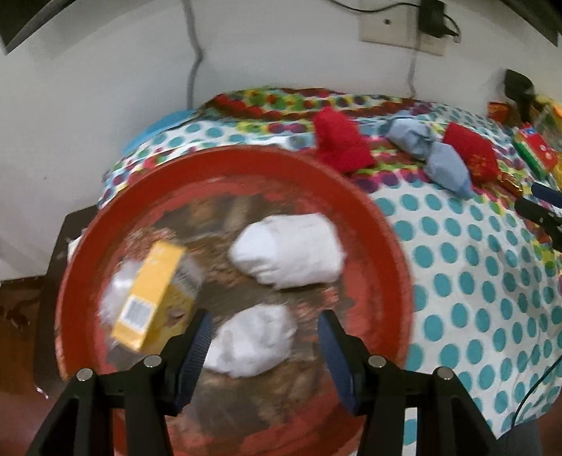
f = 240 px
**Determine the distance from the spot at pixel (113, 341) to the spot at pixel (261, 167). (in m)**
0.242 meters

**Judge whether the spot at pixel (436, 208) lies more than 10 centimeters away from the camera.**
yes

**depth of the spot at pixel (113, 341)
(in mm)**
175 millimeters

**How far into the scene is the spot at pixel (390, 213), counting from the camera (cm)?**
23.9 centimeters

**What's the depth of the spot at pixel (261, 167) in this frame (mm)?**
265 millimeters

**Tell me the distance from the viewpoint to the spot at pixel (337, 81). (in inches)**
13.9 inches

